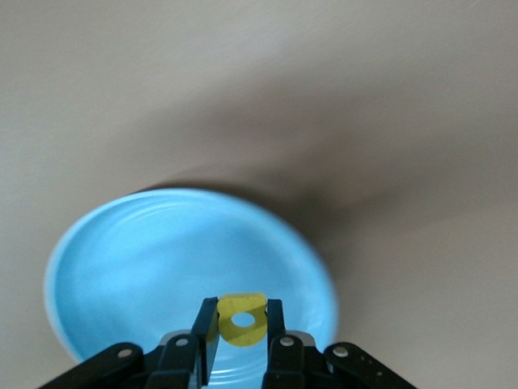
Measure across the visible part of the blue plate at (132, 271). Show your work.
Physical span ≈ 18.1 cm
Opposite edges: (46, 278), (322, 265)
Span in pixels = √((322 − 46)² + (278 − 265)²) = 276 px
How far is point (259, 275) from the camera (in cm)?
22.2
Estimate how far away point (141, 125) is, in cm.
19.2
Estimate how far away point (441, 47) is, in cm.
17.0
